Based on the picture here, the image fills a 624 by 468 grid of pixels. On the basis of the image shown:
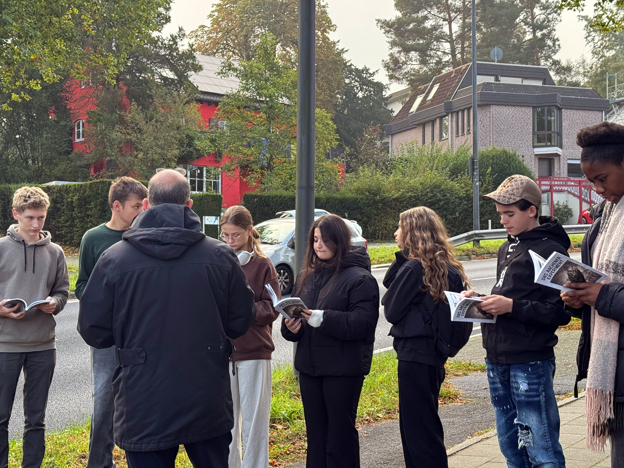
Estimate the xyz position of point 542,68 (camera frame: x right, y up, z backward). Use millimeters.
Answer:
(18071, 12948, -51991)

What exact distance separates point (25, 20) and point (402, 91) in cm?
5884

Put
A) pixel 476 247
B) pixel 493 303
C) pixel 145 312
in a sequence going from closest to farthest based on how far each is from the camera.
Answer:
pixel 145 312, pixel 493 303, pixel 476 247

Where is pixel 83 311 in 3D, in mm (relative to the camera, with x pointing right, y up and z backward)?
(-1082, -367, -3159)

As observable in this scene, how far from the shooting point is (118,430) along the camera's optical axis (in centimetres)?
309

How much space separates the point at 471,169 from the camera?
26.6 m

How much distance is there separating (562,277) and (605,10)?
933cm

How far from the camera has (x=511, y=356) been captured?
3861 millimetres

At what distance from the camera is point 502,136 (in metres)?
46.3

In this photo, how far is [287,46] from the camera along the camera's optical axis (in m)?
52.8

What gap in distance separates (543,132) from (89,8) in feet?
116

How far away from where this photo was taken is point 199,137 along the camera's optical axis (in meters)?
33.8

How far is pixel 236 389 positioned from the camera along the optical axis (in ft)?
15.2

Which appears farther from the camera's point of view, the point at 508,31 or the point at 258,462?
the point at 508,31

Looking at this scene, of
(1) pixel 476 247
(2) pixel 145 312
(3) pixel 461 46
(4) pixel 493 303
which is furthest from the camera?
(3) pixel 461 46

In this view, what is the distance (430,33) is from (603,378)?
61526 millimetres

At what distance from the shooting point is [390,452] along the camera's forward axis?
5.29m

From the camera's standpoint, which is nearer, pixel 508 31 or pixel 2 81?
pixel 2 81

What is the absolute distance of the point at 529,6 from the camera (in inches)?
2461

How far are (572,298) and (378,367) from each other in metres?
5.10

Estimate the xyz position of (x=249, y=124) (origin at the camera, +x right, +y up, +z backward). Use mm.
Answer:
(-3048, 5329, -32467)

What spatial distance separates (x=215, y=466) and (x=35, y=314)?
217 centimetres

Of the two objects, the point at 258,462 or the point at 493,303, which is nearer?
the point at 493,303
